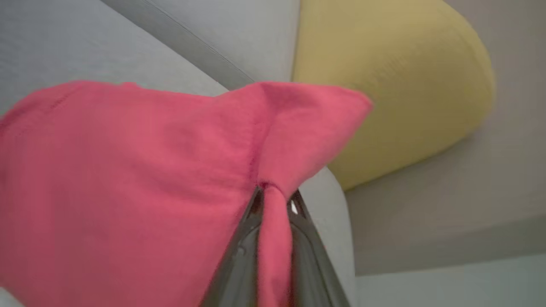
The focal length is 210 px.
Along the viewing direction, how far away is pixel (140, 77) (mm)? Answer in JSON.
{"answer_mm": 254}
What's the distance to pixel (439, 158) from the camera position (mm)? Answer in JSON.
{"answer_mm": 479}
Work out whether pixel (120, 52) or pixel (410, 90) is the more distant one. Answer in JSON.
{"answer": "pixel (410, 90)"}
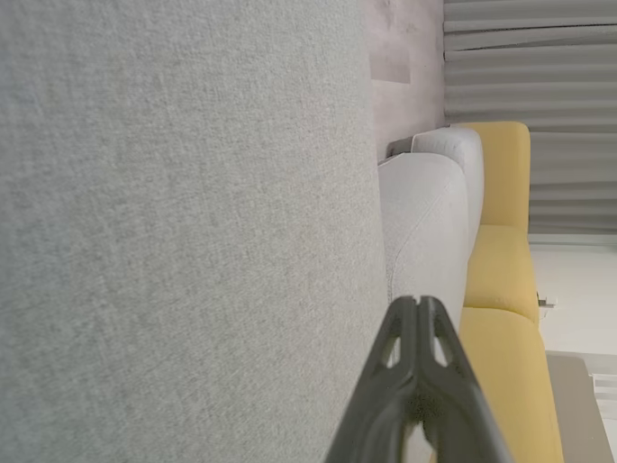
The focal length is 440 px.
Along the viewing direction, how far away is pixel (269, 46) (mm)? Answer in JSON.
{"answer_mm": 222}
What's the distance to pixel (55, 455) from the camera position (mm)? Answer in JSON.
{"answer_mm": 122}
Work out whether pixel (431, 116) or pixel (113, 306) is the more distant one. Answer in JSON.
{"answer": "pixel (431, 116)"}
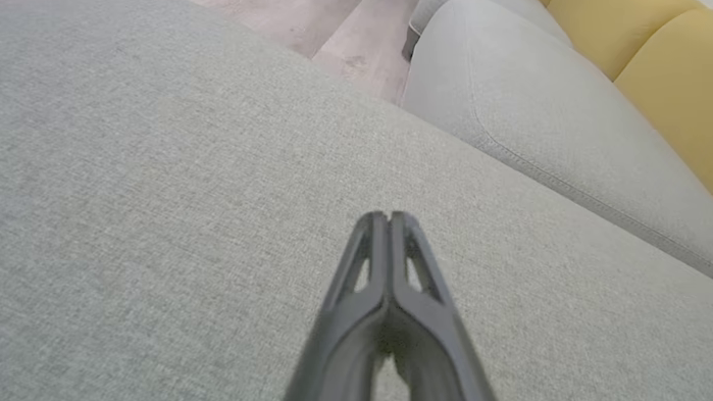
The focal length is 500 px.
Along the viewing direction, how far away is pixel (453, 72) (mm)? Answer in JSON.
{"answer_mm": 843}
What's the distance to pixel (692, 18) from the camera position (mm)? Answer in JSON.
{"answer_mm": 1339}
Work out whether pixel (697, 138) or pixel (251, 390) is the more distant one. Answer in JSON.
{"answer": "pixel (697, 138)"}
